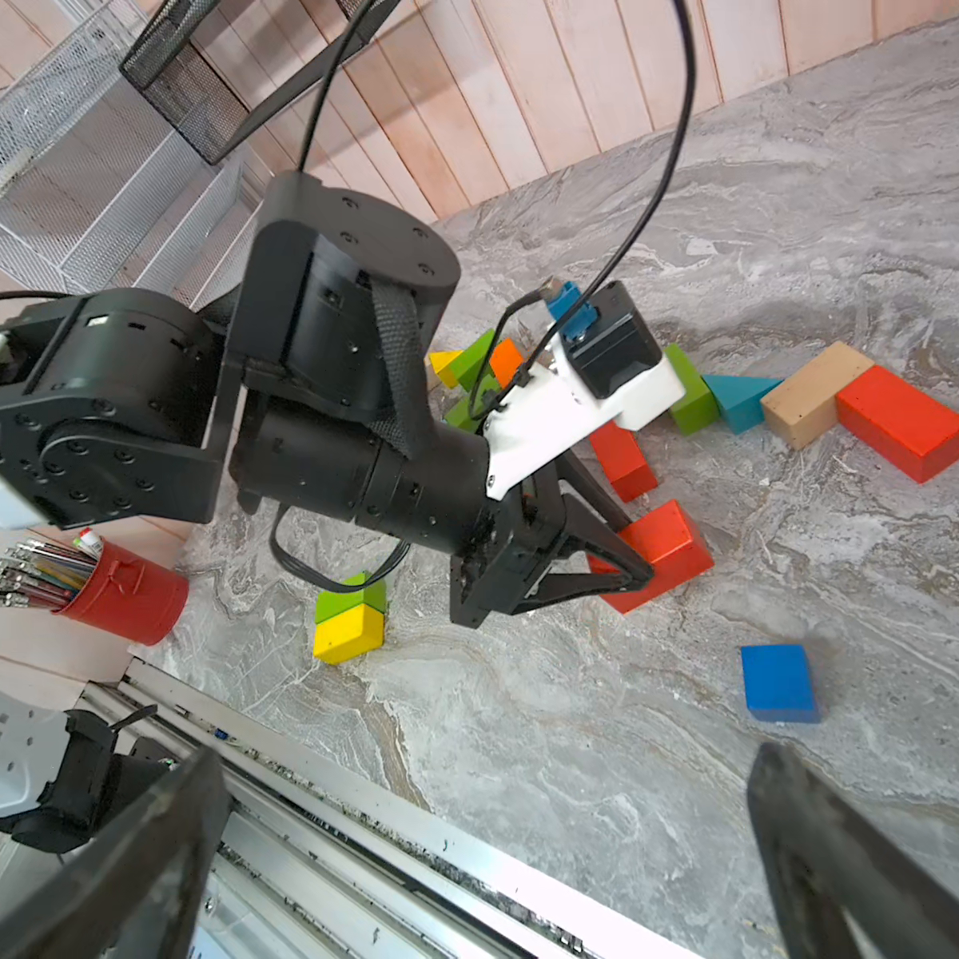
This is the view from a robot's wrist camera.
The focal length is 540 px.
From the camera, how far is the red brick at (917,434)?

Around 296 millimeters.

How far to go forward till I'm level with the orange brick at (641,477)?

Around 289 millimeters.

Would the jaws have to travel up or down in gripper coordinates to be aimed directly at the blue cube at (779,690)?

Down.

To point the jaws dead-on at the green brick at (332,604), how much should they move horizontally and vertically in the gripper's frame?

Left: 149 millimeters, then down: 235 millimeters.

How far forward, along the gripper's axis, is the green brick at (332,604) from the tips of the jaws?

Around 329 millimeters.

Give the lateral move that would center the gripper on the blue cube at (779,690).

Right: 146 millimeters.

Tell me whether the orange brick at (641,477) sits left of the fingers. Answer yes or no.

No.

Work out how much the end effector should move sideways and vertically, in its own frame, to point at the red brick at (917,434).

Right: 235 millimeters, then down: 27 millimeters.

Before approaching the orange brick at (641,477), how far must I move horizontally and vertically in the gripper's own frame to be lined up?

Right: 108 millimeters, then down: 90 millimeters.

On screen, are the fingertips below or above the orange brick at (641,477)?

Below.

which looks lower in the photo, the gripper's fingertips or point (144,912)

Point (144,912).

